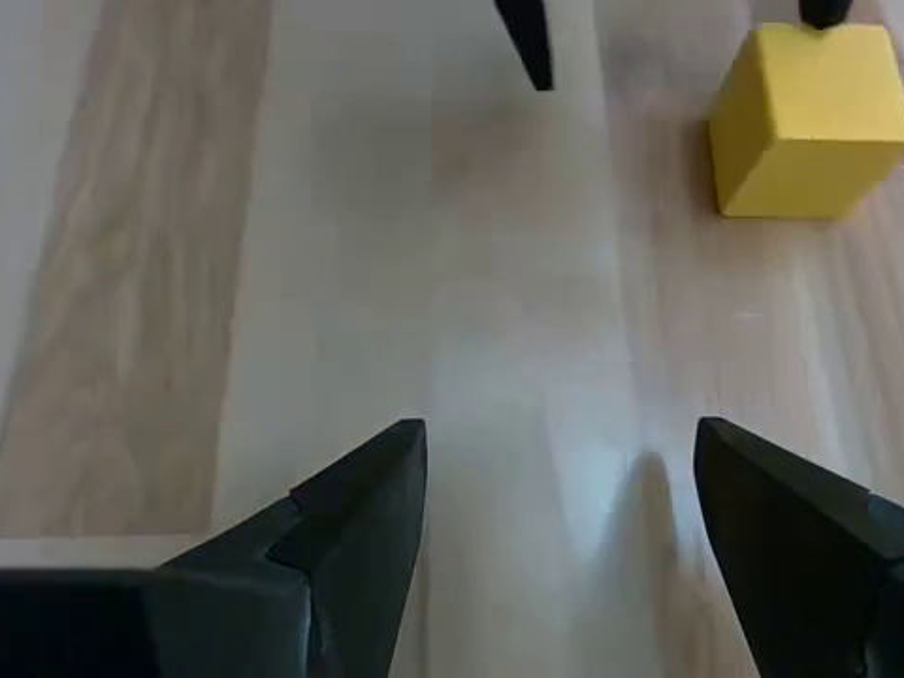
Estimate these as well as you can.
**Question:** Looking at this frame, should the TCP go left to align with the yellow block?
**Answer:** No

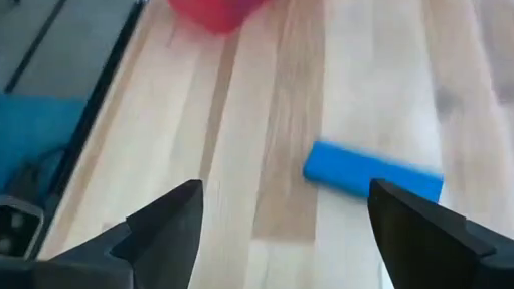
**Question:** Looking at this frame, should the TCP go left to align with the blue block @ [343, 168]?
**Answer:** No

